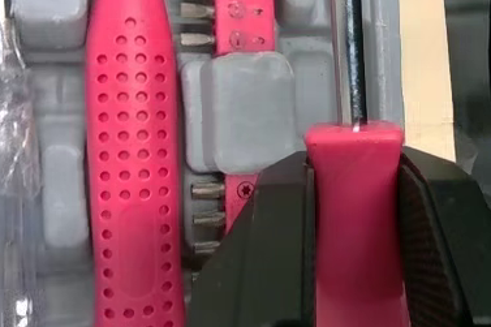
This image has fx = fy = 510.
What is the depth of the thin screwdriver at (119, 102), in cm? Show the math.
Real size: about 2.1 cm
Edges: (86, 103), (176, 102)
Apparent size = sqrt((176 - 86)^2 + (103 - 102)^2) = 90 px
Distance from the camera = focal length * real size / apparent size = 510 * 2.1 / 90 = 11.9 cm
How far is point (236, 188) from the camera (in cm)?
13.4
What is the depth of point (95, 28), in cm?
12.5
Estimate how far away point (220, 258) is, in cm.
6.7
